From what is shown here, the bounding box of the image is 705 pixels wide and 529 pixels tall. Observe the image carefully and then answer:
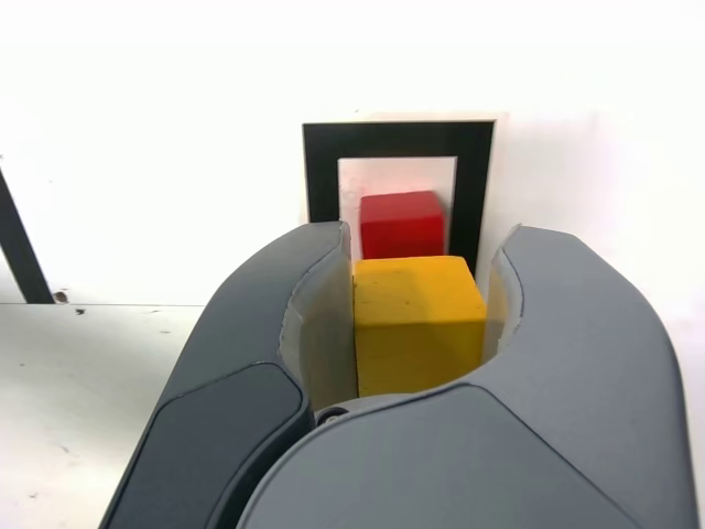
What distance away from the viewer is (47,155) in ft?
0.76

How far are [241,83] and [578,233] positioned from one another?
0.20 metres

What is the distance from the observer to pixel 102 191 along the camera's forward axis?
0.24m

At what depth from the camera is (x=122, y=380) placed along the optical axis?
30.3 centimetres

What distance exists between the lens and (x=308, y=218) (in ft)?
0.79

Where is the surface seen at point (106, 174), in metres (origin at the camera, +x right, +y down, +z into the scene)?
(-0.134, -0.050, 0.235)

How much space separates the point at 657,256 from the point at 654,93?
3.59 inches

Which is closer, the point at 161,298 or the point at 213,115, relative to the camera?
the point at 213,115

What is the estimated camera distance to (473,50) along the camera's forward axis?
0.657 feet

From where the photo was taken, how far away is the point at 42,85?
216 millimetres

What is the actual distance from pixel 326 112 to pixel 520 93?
0.312 feet

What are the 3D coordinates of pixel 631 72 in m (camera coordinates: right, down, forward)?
(0.134, -0.091, 0.201)

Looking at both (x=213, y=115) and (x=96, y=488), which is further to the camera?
(x=96, y=488)

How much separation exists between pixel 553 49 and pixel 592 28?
0.02 metres

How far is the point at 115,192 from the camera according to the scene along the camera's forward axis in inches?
9.43

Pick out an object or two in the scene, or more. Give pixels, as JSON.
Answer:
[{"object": "yellow block", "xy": [419, 332]}]

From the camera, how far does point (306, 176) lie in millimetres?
231

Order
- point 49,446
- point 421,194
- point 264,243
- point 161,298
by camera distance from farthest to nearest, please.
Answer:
point 49,446, point 161,298, point 264,243, point 421,194
